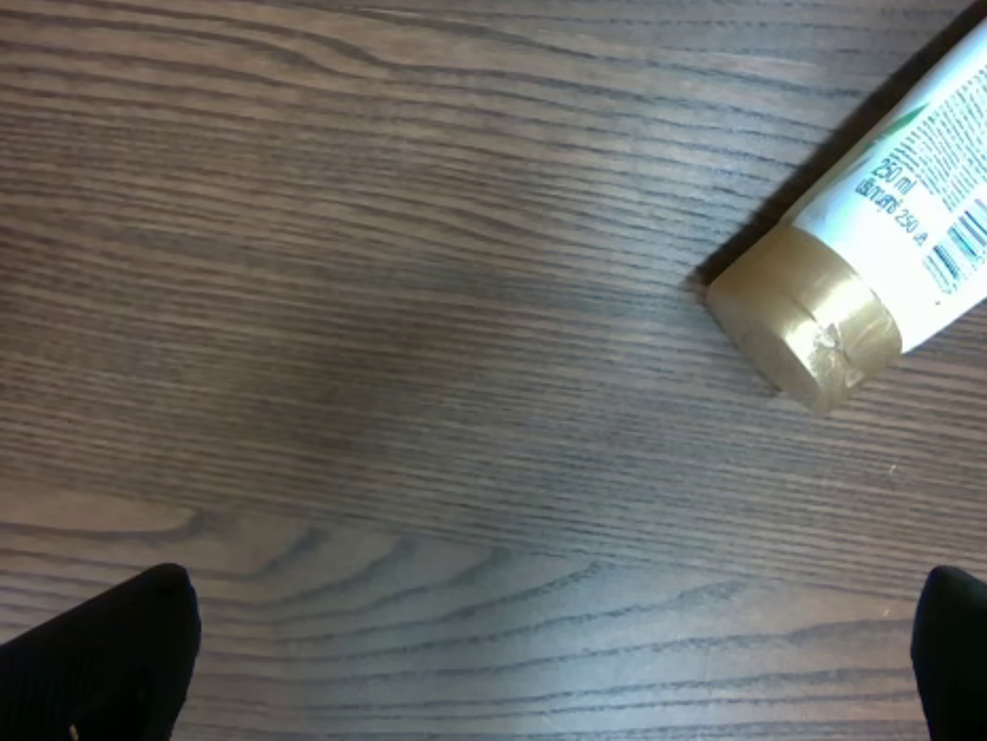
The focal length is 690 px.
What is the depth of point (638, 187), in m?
0.212
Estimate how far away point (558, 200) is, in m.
0.213
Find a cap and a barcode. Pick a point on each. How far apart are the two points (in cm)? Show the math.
Cap: pixel (799, 310), depth ~ 17.2 cm
Barcode: pixel (977, 236), depth ~ 17.0 cm
Gap in the image plane ~ 4.8 cm
Depth gap = 17.2 - 17.0 = 0.2 cm
Total distance = sqrt(gap in the image plane**2 + depth gap**2) = sqrt(4.8**2 + 0.2**2) = 4.8 cm
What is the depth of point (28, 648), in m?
0.072
